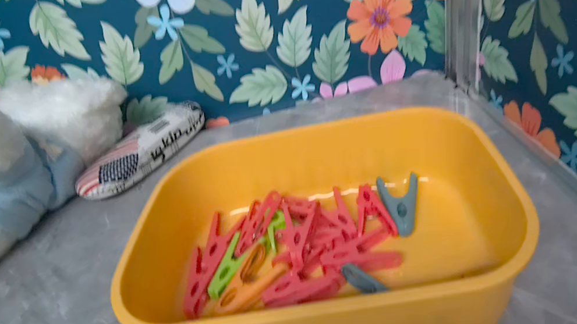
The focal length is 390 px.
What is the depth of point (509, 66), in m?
0.454
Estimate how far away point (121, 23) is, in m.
0.462
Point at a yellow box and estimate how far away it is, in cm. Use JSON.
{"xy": [469, 246], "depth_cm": 28.2}
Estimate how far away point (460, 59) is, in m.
0.497
